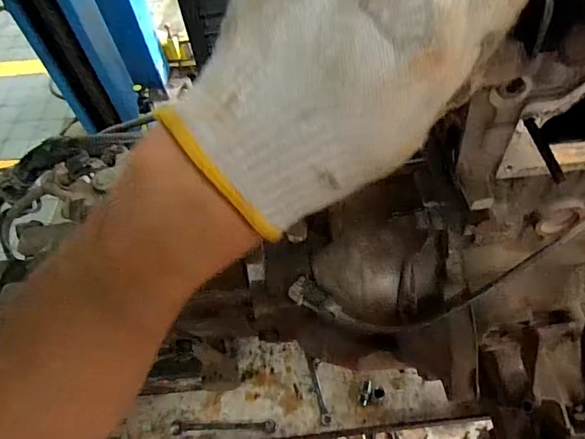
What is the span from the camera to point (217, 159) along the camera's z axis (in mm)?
163

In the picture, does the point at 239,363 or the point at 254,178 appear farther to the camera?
the point at 239,363

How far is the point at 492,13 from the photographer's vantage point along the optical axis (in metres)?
0.155

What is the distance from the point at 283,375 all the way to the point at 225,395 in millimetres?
100

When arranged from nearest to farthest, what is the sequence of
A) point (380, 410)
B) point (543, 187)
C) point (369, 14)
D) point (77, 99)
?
1. point (369, 14)
2. point (543, 187)
3. point (380, 410)
4. point (77, 99)

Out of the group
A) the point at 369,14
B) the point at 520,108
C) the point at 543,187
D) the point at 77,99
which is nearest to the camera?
the point at 369,14

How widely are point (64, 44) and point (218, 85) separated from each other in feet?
6.972

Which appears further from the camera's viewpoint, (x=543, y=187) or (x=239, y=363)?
(x=239, y=363)

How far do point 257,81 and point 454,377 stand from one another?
1.018ft

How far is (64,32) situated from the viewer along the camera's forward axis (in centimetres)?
191.9

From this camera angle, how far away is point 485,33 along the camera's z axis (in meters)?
0.155

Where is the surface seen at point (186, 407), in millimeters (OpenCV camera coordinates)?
(-173, 308, 674)

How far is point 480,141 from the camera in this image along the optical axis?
28.9 cm

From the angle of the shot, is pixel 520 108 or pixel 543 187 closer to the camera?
pixel 520 108

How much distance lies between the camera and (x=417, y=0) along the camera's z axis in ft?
0.484

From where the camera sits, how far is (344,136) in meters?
0.158

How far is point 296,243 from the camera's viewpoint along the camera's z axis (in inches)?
15.86

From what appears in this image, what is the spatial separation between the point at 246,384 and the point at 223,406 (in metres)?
0.049

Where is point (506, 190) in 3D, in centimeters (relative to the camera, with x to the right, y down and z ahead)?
(17.6, -2.3, 35.0)

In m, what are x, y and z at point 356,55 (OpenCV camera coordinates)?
(0.022, -0.055, 0.149)

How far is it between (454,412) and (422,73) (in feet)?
2.077

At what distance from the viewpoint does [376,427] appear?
652 mm

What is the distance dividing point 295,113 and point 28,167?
1.619 feet
